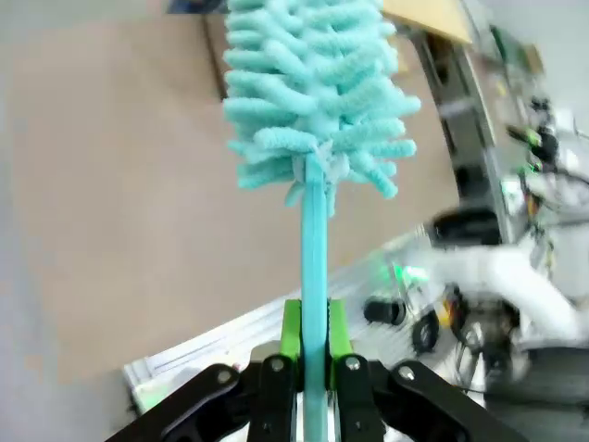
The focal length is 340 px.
What depth does the camera see the fluffy teal microfibre duster at pixel 313,82 at?
116 mm

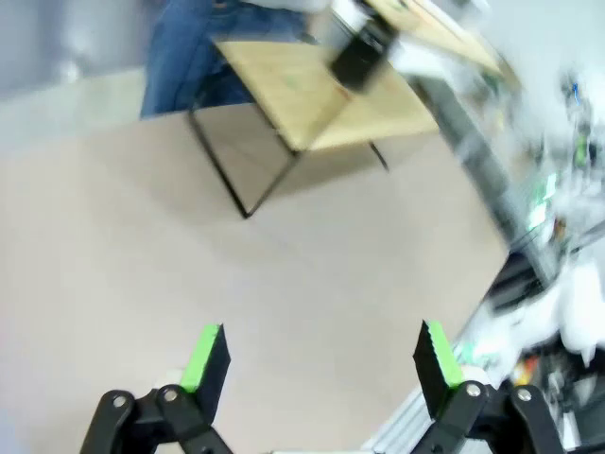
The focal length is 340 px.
What depth does the camera see point 150,370 at?
339 mm

